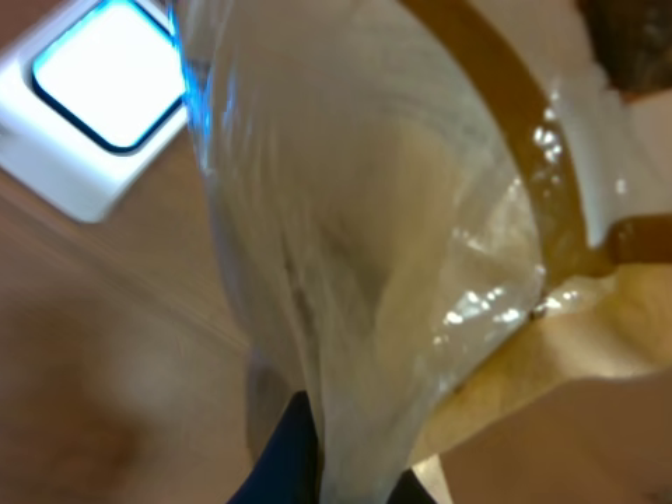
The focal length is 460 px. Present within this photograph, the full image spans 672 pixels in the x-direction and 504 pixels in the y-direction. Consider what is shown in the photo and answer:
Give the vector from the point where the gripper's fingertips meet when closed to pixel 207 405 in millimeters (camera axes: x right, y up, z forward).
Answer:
(-95, -77, 237)

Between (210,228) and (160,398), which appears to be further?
(210,228)

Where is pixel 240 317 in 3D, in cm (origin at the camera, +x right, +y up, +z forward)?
(-7.4, -5.0, 35.5)

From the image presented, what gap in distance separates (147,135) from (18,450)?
0.202 meters

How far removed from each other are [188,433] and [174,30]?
272mm

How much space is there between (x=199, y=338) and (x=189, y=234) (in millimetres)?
81

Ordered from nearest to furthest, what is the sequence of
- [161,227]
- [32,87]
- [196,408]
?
[32,87] < [196,408] < [161,227]

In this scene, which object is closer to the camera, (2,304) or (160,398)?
(2,304)

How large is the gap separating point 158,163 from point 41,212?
90mm

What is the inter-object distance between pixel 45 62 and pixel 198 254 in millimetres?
158

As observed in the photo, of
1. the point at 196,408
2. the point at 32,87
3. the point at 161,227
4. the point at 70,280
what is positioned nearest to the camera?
the point at 32,87

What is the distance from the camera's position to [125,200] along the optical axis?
0.338m

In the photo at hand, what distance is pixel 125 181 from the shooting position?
0.284 m

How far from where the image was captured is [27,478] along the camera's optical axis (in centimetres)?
26.6

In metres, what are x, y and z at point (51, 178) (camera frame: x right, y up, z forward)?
(-0.182, 0.047, 0.292)

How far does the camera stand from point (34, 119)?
10.44 inches

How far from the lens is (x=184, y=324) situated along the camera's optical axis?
0.338 m

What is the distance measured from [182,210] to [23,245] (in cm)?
10.8

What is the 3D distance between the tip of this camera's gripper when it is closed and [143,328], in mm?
266

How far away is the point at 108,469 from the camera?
0.289m

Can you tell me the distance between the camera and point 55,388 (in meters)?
0.285

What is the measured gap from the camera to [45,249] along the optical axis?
0.302 m

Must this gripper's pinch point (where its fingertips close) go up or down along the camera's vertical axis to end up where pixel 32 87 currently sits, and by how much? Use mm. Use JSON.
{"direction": "up", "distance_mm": 129}

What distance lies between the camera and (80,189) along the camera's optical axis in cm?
29.3

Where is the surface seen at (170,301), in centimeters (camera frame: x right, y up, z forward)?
(-12.2, -3.7, 33.7)

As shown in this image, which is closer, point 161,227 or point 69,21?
point 69,21
